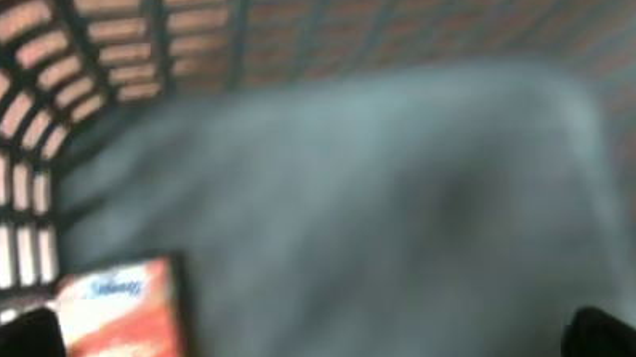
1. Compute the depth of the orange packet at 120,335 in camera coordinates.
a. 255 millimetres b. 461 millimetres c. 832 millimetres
a
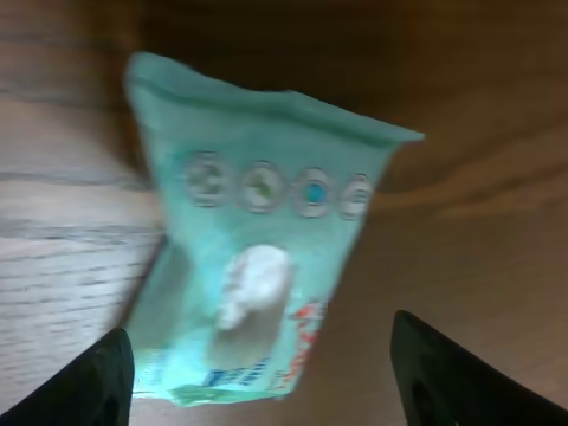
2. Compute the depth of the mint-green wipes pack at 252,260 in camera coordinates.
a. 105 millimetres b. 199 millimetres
a
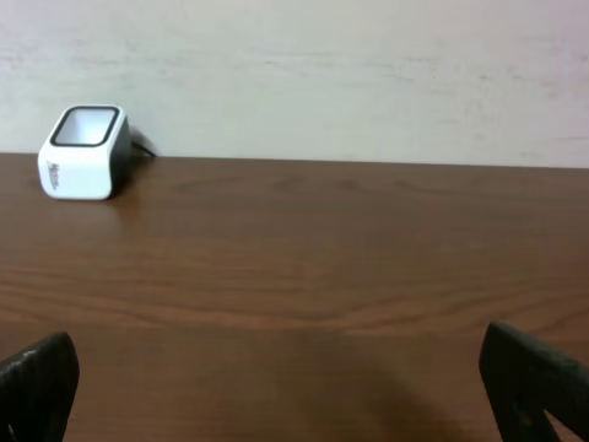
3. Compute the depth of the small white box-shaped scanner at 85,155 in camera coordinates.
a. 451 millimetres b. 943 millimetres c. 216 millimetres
a
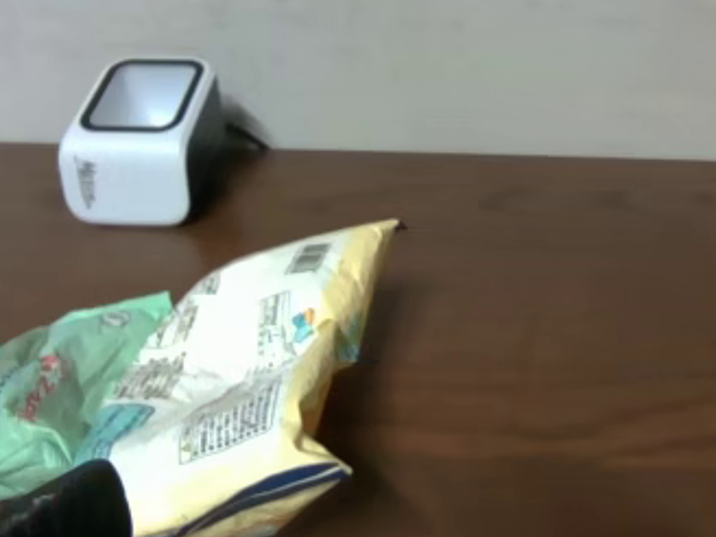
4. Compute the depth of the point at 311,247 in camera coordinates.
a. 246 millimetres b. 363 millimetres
b
